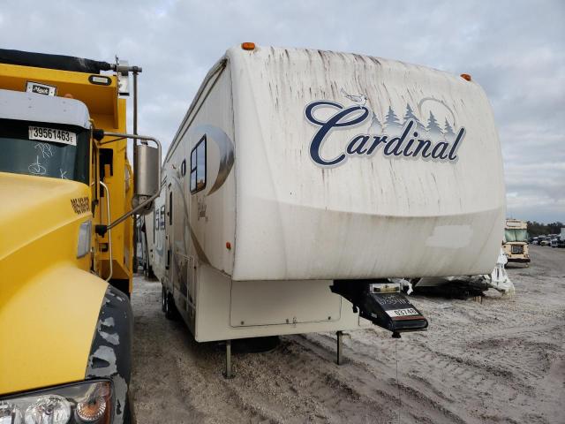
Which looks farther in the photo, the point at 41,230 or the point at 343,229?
the point at 343,229

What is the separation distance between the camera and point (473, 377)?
5301 mm

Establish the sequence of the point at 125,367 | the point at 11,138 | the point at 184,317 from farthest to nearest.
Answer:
the point at 184,317 > the point at 11,138 > the point at 125,367

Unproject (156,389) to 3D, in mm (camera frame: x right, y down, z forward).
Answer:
(-1468, 2065, 4918)

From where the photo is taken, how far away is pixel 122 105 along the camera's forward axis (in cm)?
517

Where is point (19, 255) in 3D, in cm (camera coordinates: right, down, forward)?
(-139, 23, 223)

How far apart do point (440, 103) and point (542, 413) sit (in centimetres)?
335

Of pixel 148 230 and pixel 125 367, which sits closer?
pixel 125 367

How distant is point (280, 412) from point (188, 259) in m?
2.43

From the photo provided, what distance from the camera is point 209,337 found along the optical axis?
192 inches

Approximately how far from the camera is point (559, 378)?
211 inches

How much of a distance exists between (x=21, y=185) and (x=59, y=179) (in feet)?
1.17

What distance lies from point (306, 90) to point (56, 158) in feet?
7.02

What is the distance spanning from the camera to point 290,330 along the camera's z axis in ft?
16.9

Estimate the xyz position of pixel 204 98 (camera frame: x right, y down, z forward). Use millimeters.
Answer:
(-908, -1318, 4898)

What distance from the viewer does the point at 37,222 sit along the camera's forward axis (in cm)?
253

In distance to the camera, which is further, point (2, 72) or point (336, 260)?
point (2, 72)

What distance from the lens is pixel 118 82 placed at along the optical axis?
4.94 metres

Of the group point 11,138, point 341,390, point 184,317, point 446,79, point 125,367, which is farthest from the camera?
point 184,317

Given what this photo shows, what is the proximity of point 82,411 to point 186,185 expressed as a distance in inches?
181

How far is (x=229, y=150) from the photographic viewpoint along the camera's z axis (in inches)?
144

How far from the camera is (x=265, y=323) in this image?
5070 millimetres

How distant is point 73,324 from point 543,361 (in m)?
6.34
